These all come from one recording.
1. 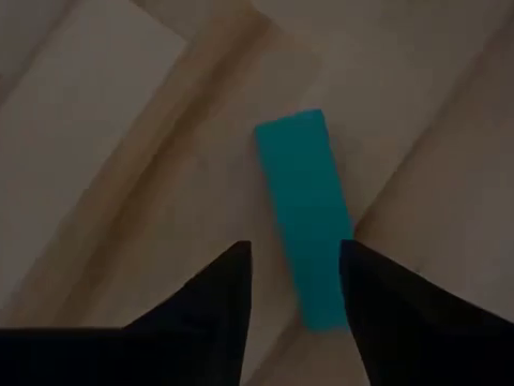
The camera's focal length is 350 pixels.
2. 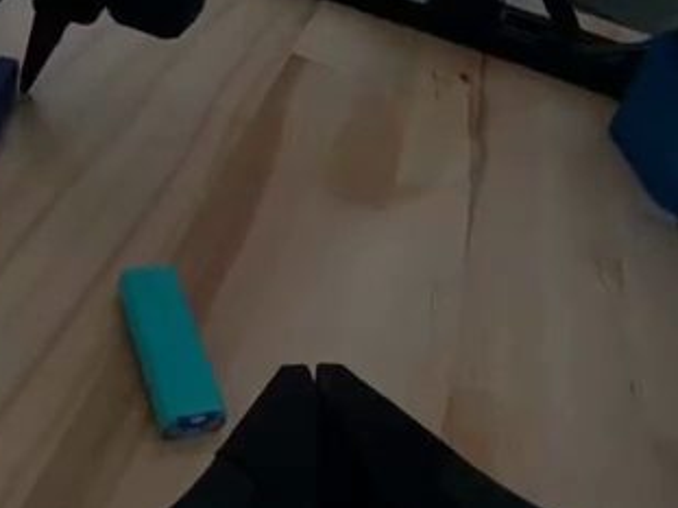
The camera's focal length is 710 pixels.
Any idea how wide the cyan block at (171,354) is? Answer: 25mm
